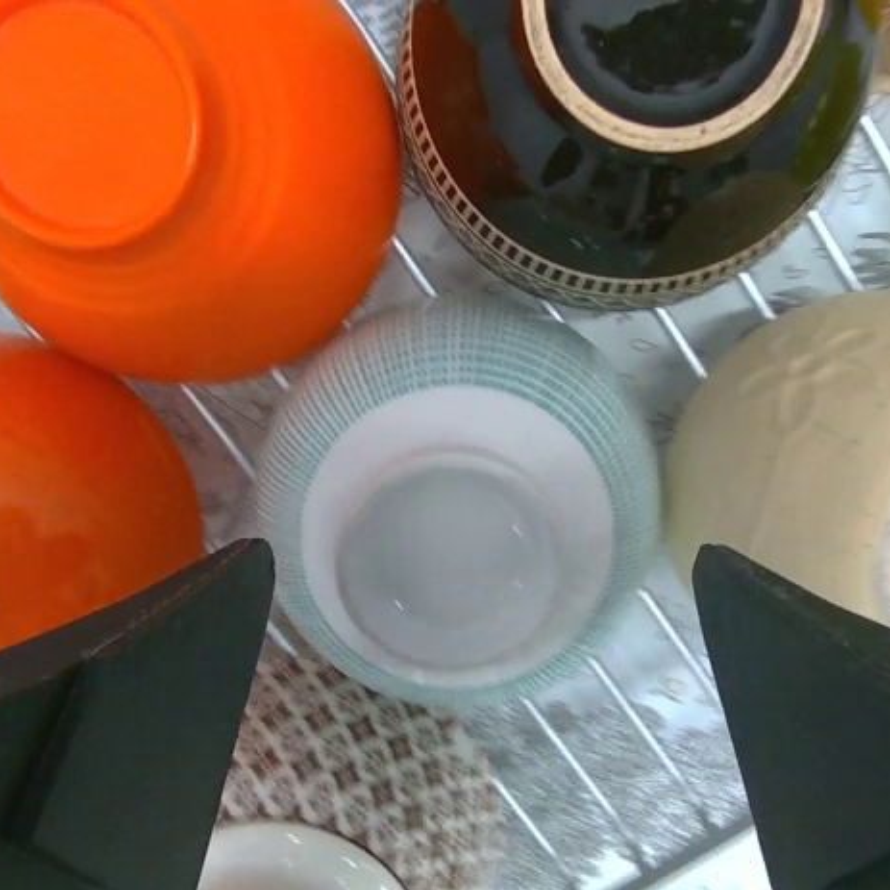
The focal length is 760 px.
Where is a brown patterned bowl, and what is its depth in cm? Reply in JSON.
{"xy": [356, 764], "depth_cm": 19.4}
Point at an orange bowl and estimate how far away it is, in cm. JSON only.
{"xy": [168, 173], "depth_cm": 14.1}
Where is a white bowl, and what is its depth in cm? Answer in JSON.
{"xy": [458, 504], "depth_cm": 15.2}
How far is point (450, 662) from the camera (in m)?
0.161
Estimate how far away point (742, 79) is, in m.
0.132
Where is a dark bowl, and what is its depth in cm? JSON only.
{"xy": [616, 152], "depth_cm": 13.9}
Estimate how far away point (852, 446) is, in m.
0.153
